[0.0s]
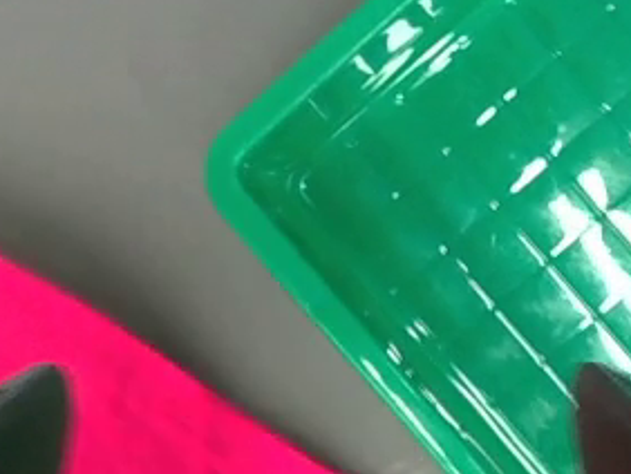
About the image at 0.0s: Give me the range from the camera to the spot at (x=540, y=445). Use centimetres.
32.5

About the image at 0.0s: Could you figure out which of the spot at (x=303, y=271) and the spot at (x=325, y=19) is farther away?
spot at (x=325, y=19)

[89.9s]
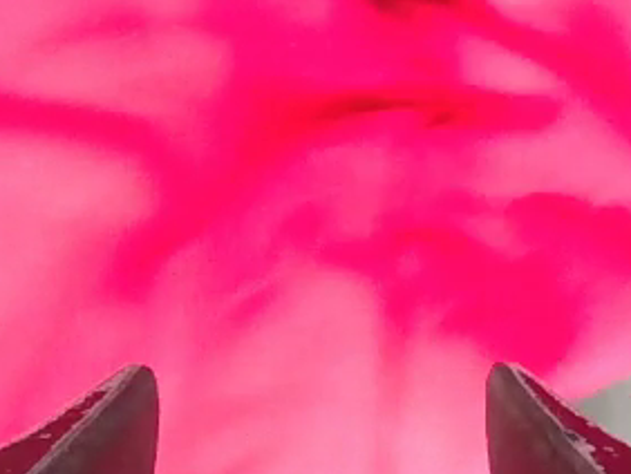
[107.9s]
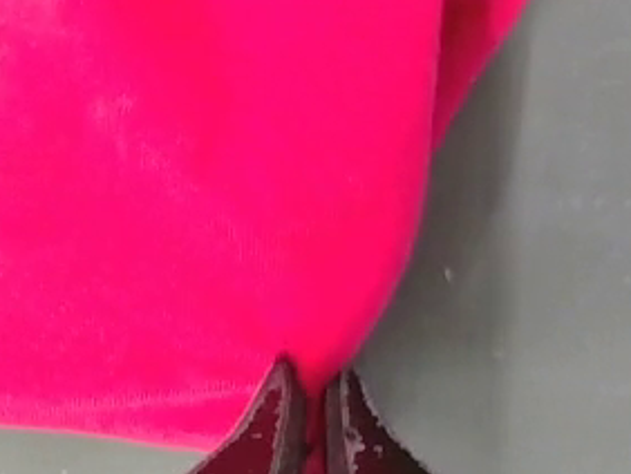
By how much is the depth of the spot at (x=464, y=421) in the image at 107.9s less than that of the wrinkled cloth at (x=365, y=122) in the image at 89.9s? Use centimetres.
5.1

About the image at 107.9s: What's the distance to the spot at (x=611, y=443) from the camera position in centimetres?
14.2

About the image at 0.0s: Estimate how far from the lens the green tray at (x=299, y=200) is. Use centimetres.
33.8

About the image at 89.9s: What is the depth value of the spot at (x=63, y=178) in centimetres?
21.3

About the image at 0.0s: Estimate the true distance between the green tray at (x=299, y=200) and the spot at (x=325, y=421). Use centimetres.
8.6

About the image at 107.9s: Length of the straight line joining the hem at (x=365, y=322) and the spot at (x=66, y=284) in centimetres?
5.2

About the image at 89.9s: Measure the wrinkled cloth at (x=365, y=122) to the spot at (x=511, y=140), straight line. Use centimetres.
3.3

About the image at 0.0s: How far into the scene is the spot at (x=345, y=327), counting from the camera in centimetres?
27.6

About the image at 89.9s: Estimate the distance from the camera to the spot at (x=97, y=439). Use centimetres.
11.0

